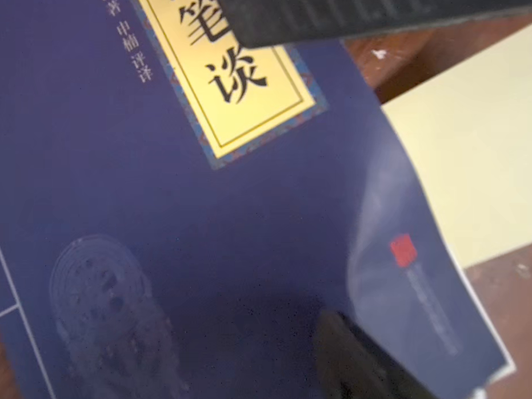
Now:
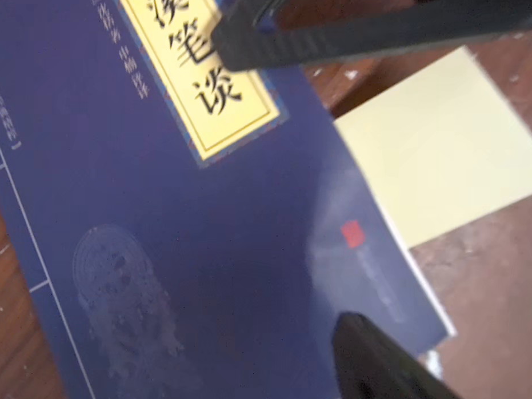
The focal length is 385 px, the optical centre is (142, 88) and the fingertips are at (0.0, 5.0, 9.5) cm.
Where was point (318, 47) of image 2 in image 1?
[395, 6]
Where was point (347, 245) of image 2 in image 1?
[396, 264]
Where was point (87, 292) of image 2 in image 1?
[68, 319]
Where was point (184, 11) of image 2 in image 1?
out of view
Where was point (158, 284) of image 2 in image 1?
[157, 309]
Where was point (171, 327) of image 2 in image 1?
[174, 362]
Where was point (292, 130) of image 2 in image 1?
[331, 123]
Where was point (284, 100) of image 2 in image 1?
[320, 86]
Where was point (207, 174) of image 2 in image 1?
[221, 175]
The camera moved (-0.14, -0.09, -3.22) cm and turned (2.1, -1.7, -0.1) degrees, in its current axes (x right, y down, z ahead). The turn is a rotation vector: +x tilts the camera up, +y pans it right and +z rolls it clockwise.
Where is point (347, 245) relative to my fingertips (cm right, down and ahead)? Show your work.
Match in image 1: (396, 264)
Lens distortion: small
Corrected for the turn = (396, 264) rotated by (-2.1, 1.7, 0.1) degrees = (417, 286)
Parallax in x = 417 − 347 = 70 px
Pixels from centre = 417 − 142 = 275 px
Depth = (focal length × move right − pixels from centre × move ahead) / parallax = (385 × (-0.14) − 275 × (-3.22)) / 70 = (-53.9 − (-885.5)) / 70 = 831.6 / 70 = 11.9 cm
Right of the camera ≈ 6.3 cm
Down from the camera ≈ 4.5 cm
From the fingertips = (right, down, depth) − fingertips = (6.3, 4.5, 11.9) − (0.0, 5.0, 9.5) = (6.3, -0.5, 2.4) cm
If I closed now, would that point be between the fingertips? no
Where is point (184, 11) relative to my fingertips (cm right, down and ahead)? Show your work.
Match in image 1: out of view, so can't triangulate
Estimated depth ≈ 14.2 cm
Right of the camera = (x − centre x) × depth / focal length = (184 − 142) × 14.2 / 385 = 1.5 cm
Down from the camera = (y − centre y) × depth / focal length = (11 − 88) × 14.2 / 385 = -2.8 cm
From the fingertips = (right, down, depth) − fingertips = (1.5, -2.8, 14.2) − (0.0, 5.0, 9.5) = (1.5, -7.8, 4.7) cm
If I closed now, would that point be between the fingertips? no
